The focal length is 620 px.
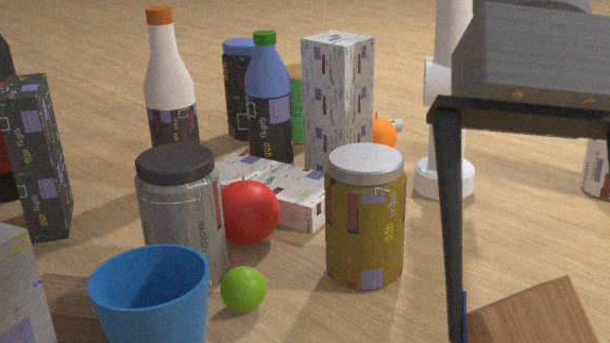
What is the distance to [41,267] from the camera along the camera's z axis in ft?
2.216

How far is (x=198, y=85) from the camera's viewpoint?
125.6cm

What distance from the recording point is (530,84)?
266mm

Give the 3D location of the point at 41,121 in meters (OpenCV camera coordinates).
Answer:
(-0.270, -0.051, 0.668)

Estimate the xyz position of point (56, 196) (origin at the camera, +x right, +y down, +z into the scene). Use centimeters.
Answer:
(-26.9, 2.8, 70.3)

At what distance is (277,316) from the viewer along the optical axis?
58.0 cm

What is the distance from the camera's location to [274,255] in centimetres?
67.7

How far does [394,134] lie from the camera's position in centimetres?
88.9

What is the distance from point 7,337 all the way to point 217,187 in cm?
22.7

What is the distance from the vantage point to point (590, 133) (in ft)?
0.965

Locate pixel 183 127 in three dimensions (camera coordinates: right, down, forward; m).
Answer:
(-0.150, -0.054, 0.786)

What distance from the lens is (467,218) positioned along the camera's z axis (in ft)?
2.409

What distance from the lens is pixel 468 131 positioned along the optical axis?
99.5 cm

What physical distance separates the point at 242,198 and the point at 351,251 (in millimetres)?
143
